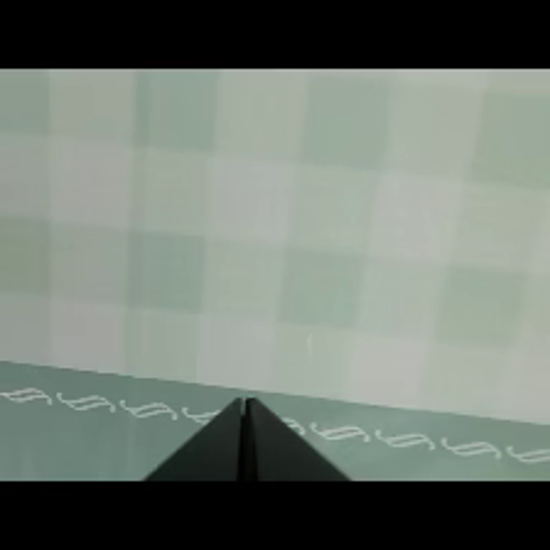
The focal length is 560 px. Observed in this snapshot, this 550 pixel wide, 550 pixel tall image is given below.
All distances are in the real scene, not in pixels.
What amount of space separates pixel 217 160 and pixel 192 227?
0.116ft

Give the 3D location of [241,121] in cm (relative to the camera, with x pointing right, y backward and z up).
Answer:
(0.1, -27.2, 8.9)

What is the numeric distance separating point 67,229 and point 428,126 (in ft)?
0.606

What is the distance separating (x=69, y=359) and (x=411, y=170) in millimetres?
204

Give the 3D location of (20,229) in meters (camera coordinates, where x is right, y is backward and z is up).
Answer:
(-0.112, -0.290, 0.039)

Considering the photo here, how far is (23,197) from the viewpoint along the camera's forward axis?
0.285 metres

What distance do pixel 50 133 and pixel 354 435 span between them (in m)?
0.226

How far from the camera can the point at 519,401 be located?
0.305 m

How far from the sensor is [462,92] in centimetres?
26.0

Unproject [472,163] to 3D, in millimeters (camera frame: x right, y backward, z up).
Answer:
(112, -270, 68)

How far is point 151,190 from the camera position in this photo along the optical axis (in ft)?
0.932

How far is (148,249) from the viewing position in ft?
0.958

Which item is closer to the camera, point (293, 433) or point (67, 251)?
point (293, 433)

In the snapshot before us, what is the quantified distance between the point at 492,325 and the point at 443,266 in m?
0.042

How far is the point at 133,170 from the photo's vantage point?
282 millimetres

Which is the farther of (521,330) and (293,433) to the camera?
(521,330)

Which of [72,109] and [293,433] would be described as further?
[72,109]

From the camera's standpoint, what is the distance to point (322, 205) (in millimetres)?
281

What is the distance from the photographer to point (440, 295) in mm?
291

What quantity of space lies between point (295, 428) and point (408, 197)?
139 mm

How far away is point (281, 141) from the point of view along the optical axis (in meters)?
0.274
